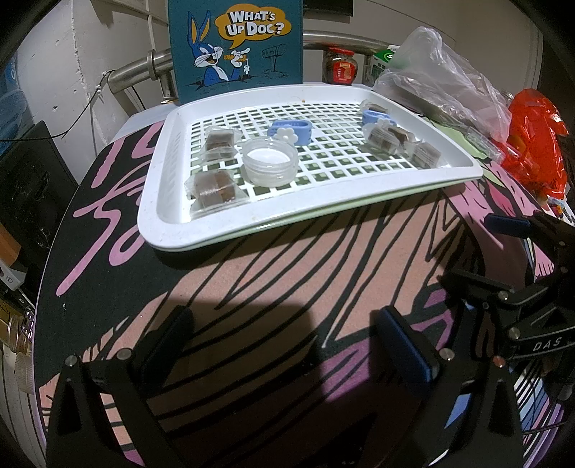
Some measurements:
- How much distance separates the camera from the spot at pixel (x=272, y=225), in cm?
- 11.0 cm
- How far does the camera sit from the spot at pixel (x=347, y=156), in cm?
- 18.7 cm
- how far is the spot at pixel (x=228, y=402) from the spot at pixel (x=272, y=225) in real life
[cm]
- 9.3 cm
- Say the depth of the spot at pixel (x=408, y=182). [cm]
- 12.4 cm
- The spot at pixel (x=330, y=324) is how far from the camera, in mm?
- 111 mm
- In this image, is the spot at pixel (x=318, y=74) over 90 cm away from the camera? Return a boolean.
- false
